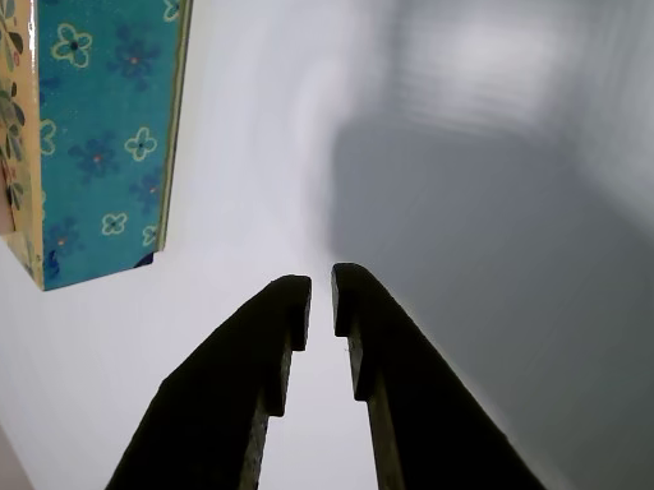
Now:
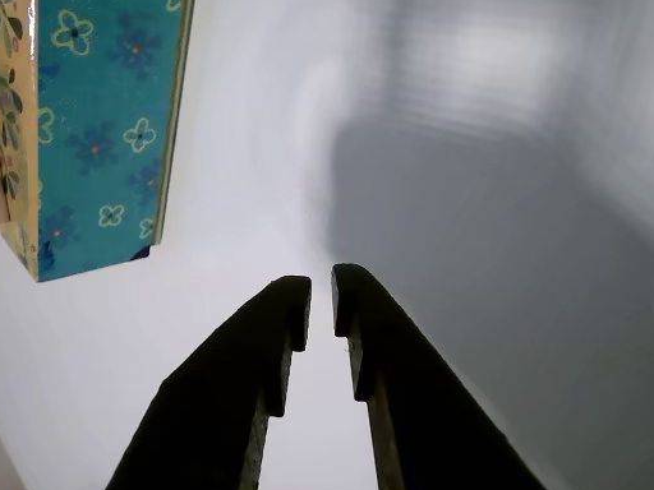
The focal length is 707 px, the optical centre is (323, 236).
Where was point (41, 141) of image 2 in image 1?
[44, 152]
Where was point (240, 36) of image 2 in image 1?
[237, 44]
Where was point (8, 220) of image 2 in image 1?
[13, 230]
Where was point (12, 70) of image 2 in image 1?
[13, 84]
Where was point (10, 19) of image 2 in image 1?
[11, 34]
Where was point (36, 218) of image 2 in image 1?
[40, 228]
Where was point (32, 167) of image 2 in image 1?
[35, 178]
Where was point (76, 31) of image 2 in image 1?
[75, 44]
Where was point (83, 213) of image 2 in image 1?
[87, 222]
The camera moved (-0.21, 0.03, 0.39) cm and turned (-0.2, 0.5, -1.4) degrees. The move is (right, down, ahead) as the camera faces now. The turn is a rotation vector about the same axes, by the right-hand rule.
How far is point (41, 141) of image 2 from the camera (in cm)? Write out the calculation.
In image 1: (44, 152)
Lens distortion: too large to triangulate
Depth by eye ≈ 18.9 cm
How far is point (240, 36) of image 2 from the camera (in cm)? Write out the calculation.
In image 1: (237, 44)
Lens distortion: too large to triangulate
Depth by eye ≈ 20.3 cm
